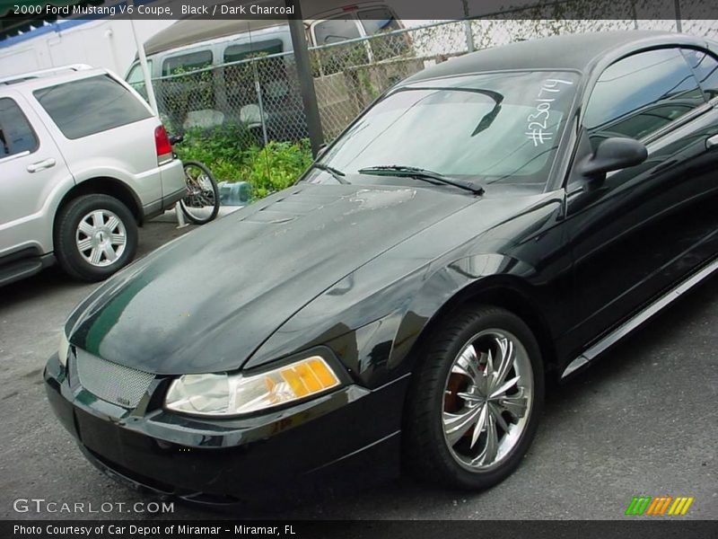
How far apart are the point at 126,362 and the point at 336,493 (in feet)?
2.84

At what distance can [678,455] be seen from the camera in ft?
10.3

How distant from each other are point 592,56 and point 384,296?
1849 mm

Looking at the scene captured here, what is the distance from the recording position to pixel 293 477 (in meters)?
2.58

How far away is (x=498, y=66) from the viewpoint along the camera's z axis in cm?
402

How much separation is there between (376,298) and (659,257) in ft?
5.62

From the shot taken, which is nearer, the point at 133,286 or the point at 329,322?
the point at 329,322

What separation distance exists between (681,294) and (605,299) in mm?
728

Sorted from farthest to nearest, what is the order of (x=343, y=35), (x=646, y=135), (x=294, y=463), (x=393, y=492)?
(x=343, y=35) → (x=646, y=135) → (x=393, y=492) → (x=294, y=463)

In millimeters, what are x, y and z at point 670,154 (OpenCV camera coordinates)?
(1493, -552, 3846)

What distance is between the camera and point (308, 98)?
273 inches

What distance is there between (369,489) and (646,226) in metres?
1.78

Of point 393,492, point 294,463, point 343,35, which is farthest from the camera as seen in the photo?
point 343,35

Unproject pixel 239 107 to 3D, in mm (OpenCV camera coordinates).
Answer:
(-1529, -2068, 10258)

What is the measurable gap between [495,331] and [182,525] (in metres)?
1.43

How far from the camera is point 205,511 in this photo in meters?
2.67

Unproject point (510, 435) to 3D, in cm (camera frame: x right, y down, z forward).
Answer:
(59, 65, 316)

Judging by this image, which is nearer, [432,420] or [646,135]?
[432,420]

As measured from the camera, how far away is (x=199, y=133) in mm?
10680

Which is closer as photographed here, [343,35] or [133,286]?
[133,286]

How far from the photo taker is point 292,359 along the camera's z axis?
8.54ft

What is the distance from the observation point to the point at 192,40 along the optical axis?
11859 mm

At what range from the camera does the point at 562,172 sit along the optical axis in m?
3.42
